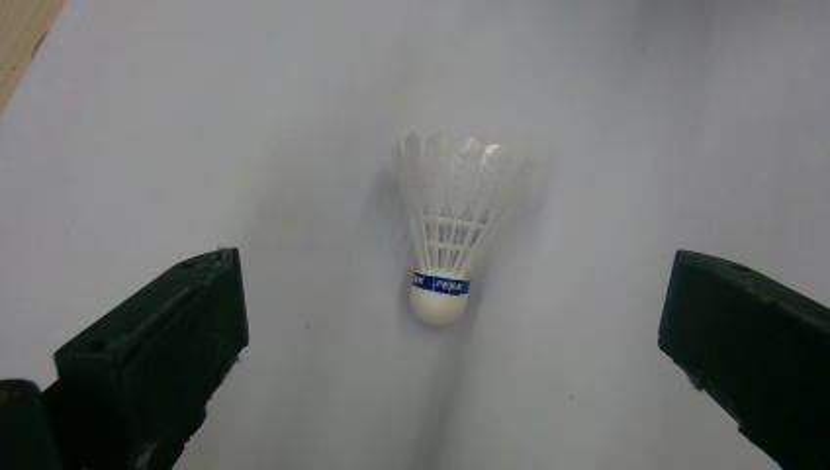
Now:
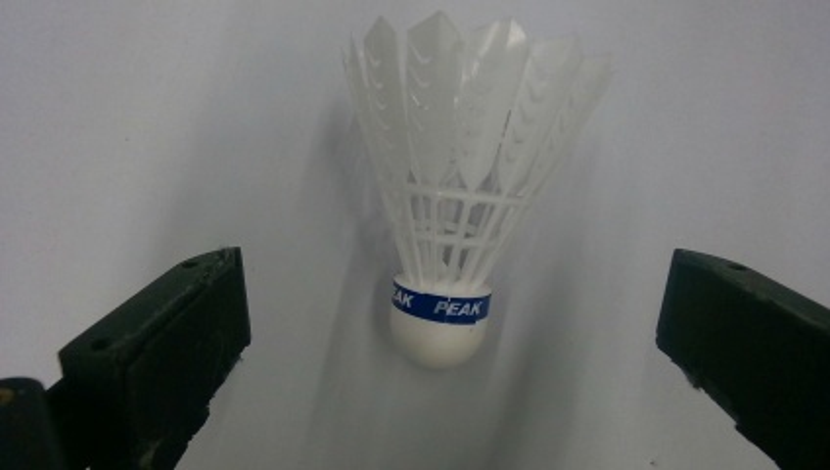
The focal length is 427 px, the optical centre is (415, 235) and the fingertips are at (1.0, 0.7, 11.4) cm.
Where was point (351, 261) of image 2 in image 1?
[387, 265]
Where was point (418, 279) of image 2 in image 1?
[427, 268]
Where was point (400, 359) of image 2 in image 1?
[413, 322]
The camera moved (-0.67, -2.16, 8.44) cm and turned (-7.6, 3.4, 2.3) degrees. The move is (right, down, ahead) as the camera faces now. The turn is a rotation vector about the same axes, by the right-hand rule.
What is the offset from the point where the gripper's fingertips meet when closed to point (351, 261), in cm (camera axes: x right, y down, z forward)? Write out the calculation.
Same point in image 1: (387, 265)
Lens distortion: small
Corrected for the turn = (387, 265) rotated by (7.6, -3.4, -2.3) degrees = (362, 210)
Parallax in y = 210 − 261 = -51 px
Pixels from centre = 210 − 235 = -25 px
Depth = (focal length × move down − pixels from centre × move ahead) ÷ parallax = (427 × (-2.16) − (-25) × 8.44) ÷ (-51) = (-922.32 − (-211)) ÷ (-51) = -711.32 ÷ (-51) = 13.9 cm
Right of the camera = (x − centre x) × depth ÷ focal length = (351 − 415) × 13.9 ÷ 427 = -2.1 cm
Down from the camera = (y − centre y) × depth ÷ focal length = (261 − 235) × 13.9 ÷ 427 = 0.8 cm
Offset = (right, down, depth) − fingertips = (-2.1, 0.8, 13.9) − (1.0, 0.7, 11.4) = (-3.1, 0.1, 2.5) cm
Between the fingers? no
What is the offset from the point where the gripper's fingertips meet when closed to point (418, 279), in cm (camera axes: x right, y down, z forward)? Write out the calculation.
Same point in image 1: (427, 268)
Lens distortion: small
Corrected for the turn = (427, 268) rotated by (7.6, -3.4, -2.3) degrees = (402, 211)
Parallax in y = 211 − 279 = -68 px
Pixels from centre = 211 − 235 = -24 px
Depth = (focal length × move down − pixels from centre × move ahead) ÷ parallax = (427 × (-2.16) − (-24) × 8.44) ÷ (-68) = (-922.32 − (-202.56)) ÷ (-68) = -719.76 ÷ (-68) = 10.6 cm
Right of the camera = (x − centre x) × depth ÷ focal length = (418 − 415) × 10.6 ÷ 427 = 0.1 cm
Down from the camera = (y − centre y) × depth ÷ focal length = (279 − 235) × 10.6 ÷ 427 = 1.1 cm
Offset = (right, down, depth) − fingertips = (0.1, 1.1, 10.6) − (1.0, 0.7, 11.4) = (-0.9, 0.4, -0.8) cm
Between the fingers? yes
